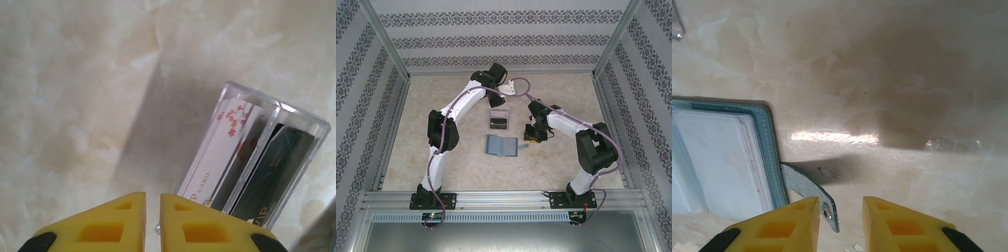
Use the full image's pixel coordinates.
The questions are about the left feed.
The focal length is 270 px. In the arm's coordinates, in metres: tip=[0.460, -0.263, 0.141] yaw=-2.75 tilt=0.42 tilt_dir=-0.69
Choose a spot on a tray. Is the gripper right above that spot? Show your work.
Tray: pixel (307, 123)
Going straight down, the gripper lands at: (185, 138)
Gap right in the image ≈ 0.088 m
Gap up in the image ≈ 0.017 m
Image right, in the arm's axes = (cos(yaw), sin(yaw)) = (cos(-2.75), sin(-2.75)) = (-0.924, -0.382)
Image up, in the arm's axes = (-sin(yaw), cos(yaw)) = (0.382, -0.924)
Move = gap right × image right + gap up × image up = 0.088 × (-0.924, -0.382) + 0.017 × (0.382, -0.924) = (-0.075, -0.049) m
New position = tip + move = (0.460, -0.263) + (-0.075, -0.049) = (0.385, -0.312) m
Length of the move = √((-0.075)² + (-0.049)²) = 0.090 m
Lined up (within 0.02 m)? 0.090 ≥ 0.02, so no
